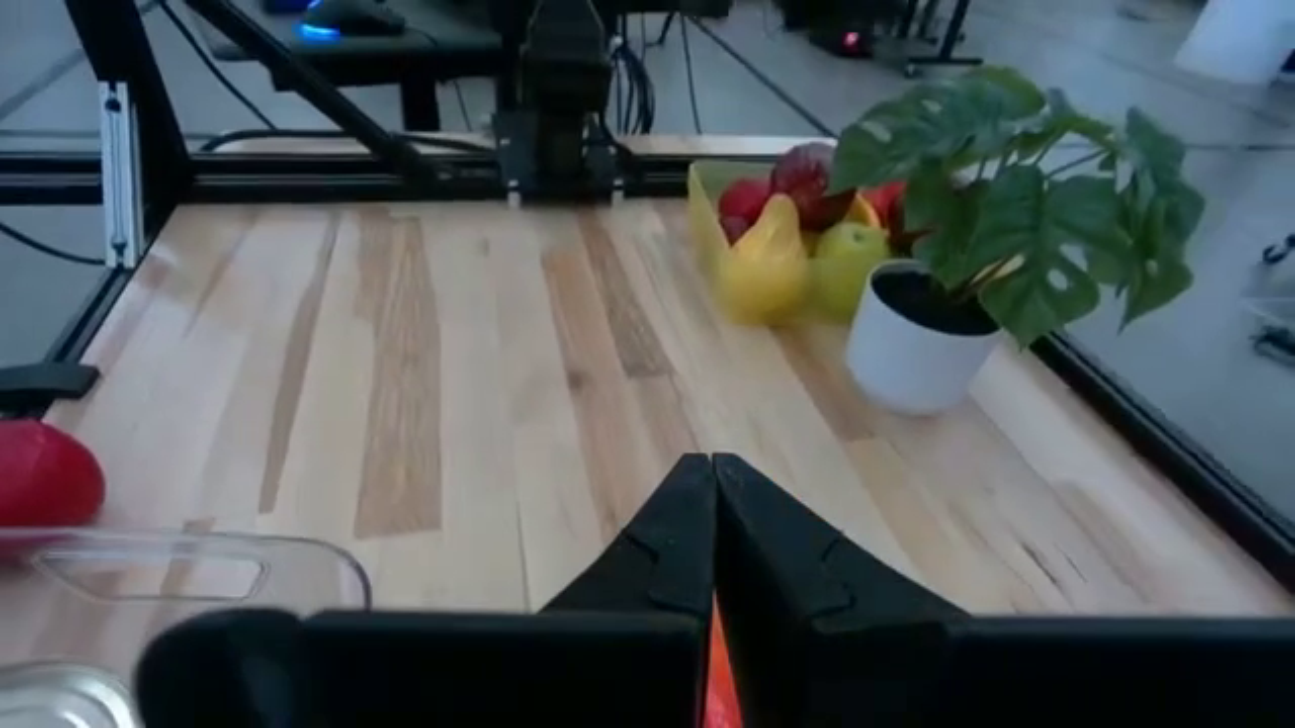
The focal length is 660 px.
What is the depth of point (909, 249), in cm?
55.2
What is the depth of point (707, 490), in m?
0.088
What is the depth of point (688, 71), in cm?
392.3
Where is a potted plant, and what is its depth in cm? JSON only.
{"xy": [1045, 231], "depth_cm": 34.7}
